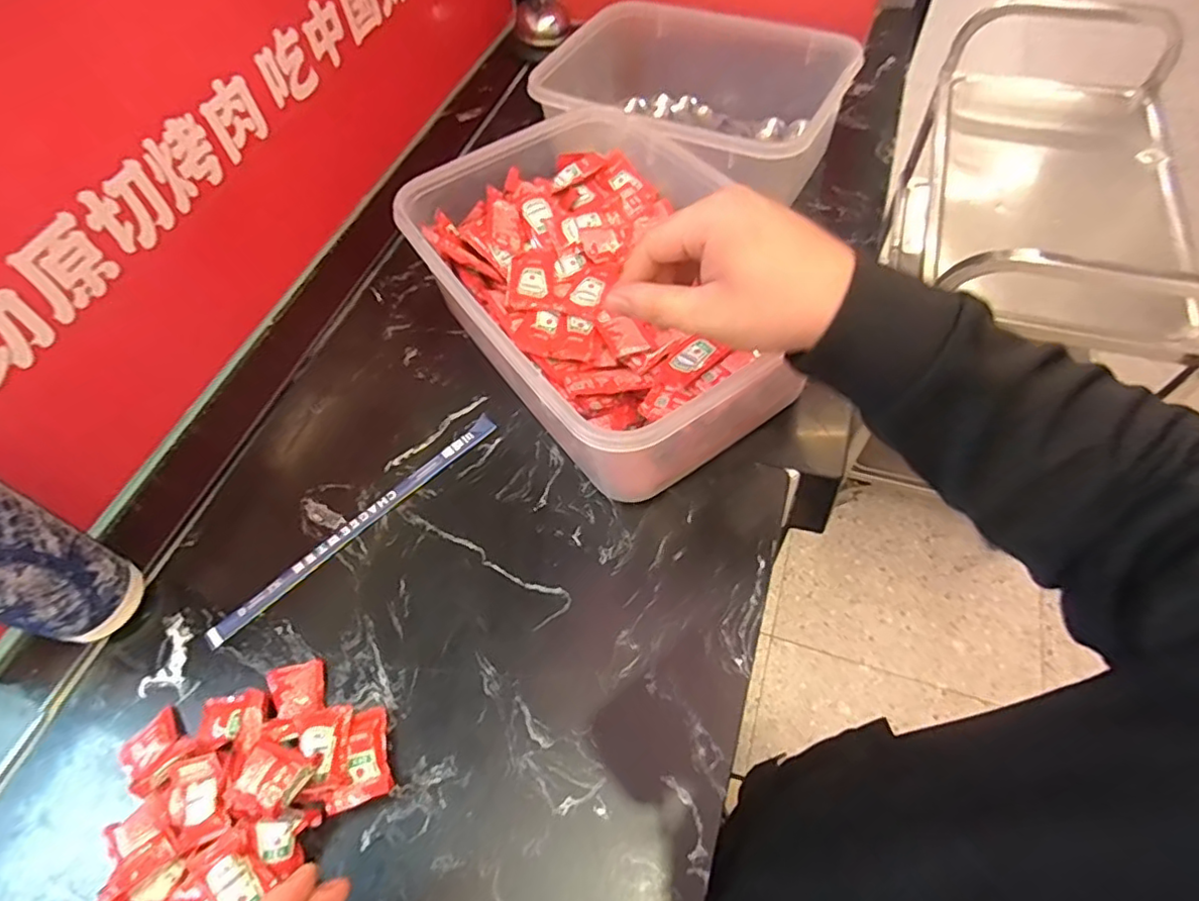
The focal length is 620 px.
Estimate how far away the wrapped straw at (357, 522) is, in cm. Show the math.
Opposite edges: (208, 644), (491, 420)
Actual size ≈ 29.2 cm
Size in pixels = √((491 − 208)² + (644 − 420)²) = 361 px
Depth = focal length × actual size ÷ size in pixels = 620 × 29.2 ÷ 361 = 50.1 cm
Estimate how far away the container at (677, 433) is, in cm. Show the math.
Opposite edges: (517, 133), (722, 452)
Actual size ≈ 33.1 cm
Size in pixels = √((722 − 517)² + (452 − 133)²) = 379 px
Depth = focal length × actual size ÷ size in pixels = 620 × 33.1 ÷ 379 = 54.1 cm
